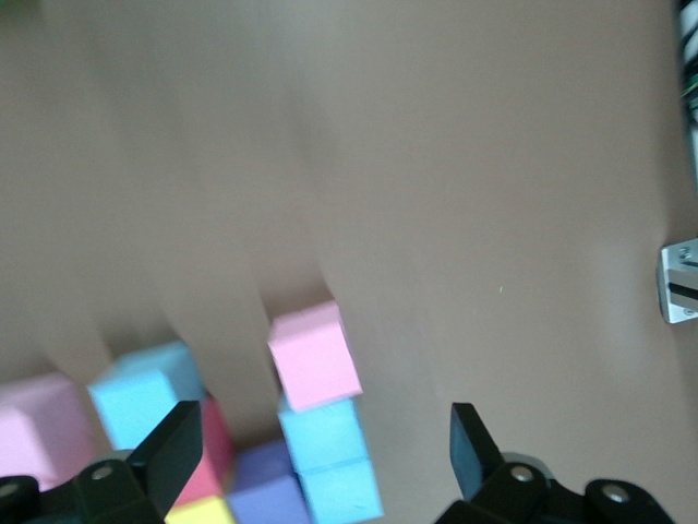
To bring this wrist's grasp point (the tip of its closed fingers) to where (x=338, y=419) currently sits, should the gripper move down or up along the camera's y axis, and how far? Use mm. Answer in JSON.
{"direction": "down", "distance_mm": 66}

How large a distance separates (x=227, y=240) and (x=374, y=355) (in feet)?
0.574

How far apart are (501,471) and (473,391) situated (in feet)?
1.106

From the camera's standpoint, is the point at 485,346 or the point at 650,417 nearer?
the point at 485,346

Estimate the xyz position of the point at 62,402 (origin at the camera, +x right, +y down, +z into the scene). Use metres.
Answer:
(-0.260, 0.122, 0.376)

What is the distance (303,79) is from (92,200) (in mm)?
209

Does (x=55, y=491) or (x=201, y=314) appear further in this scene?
(x=201, y=314)

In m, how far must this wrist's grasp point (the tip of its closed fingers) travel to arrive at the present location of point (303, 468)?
0.225

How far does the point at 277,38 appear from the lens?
1.148ft

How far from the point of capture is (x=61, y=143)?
35.1cm

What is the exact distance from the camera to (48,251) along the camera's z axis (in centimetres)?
36.7

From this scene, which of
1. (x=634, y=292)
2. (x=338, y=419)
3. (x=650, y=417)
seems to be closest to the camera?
(x=338, y=419)

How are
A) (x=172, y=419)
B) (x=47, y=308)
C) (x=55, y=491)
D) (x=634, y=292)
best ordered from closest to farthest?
1. (x=55, y=491)
2. (x=172, y=419)
3. (x=47, y=308)
4. (x=634, y=292)

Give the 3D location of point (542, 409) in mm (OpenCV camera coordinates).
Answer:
(197, 148, 435)

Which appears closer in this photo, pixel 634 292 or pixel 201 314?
pixel 201 314

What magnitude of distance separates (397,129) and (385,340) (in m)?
0.195

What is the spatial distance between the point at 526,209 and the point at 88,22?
0.404 metres

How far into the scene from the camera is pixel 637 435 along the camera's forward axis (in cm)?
45.1

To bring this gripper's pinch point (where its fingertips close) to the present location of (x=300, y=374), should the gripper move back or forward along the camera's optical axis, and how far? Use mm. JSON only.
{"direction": "forward", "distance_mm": 173}

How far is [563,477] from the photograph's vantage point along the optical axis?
1.486 feet

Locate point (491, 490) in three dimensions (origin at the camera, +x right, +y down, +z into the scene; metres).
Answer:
(0.032, 0.052, 0.097)

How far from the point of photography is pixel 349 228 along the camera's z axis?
38.4 centimetres

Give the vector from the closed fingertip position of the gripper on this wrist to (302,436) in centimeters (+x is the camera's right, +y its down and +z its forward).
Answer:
(-3.1, 7.9, 18.8)

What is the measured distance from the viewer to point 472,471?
122mm

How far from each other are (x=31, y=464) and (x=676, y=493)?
25.22 inches

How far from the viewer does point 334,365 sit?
0.337m

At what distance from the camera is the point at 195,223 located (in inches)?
14.65
